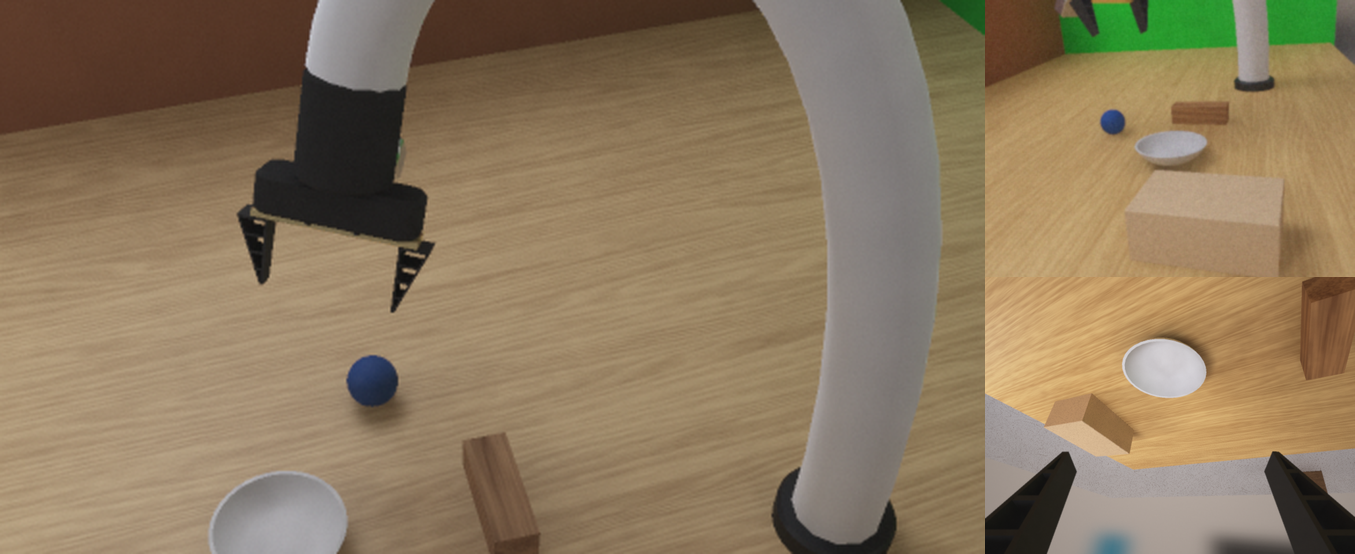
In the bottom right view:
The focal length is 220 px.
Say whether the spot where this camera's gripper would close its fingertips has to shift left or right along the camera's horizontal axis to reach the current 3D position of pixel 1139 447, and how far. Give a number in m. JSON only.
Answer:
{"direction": "left", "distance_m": 0.075}

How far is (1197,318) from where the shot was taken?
226 millimetres

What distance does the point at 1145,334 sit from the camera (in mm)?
248

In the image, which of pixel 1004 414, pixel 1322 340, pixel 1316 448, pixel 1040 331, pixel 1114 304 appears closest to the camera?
pixel 1322 340

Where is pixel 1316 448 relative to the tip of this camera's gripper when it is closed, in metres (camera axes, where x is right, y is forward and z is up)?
(0.300, 0.347, -0.045)

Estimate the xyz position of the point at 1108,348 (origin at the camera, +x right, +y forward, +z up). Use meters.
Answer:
(-0.075, 0.272, 0.083)

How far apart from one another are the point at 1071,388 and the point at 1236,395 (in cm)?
25.8

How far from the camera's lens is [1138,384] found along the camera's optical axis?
29.3cm

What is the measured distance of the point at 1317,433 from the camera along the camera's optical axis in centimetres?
40.1

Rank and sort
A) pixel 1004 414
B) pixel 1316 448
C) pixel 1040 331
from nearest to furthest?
pixel 1040 331 < pixel 1316 448 < pixel 1004 414

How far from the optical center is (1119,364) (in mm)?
295

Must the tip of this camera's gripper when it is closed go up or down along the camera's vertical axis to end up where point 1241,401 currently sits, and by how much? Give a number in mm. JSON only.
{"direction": "up", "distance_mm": 43}

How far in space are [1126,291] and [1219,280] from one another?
0.086 metres

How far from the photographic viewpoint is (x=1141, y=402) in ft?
1.204

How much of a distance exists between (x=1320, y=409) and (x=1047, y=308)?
0.392 m

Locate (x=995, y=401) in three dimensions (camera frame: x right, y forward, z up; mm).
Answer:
(-1681, 2115, 136)

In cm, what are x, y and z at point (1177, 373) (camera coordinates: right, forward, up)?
(1.0, 29.2, 5.6)

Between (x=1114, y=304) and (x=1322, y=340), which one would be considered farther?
(x=1114, y=304)

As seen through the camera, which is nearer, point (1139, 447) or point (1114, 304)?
point (1114, 304)

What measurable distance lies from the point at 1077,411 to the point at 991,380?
0.150 meters

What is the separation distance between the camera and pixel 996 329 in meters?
0.263

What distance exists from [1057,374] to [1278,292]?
0.295 metres

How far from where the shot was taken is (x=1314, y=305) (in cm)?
17.2

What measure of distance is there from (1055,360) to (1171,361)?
15.7 cm

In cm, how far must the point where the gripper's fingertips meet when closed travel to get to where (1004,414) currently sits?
282.2

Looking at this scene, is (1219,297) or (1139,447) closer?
(1219,297)

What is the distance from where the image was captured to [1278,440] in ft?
1.438
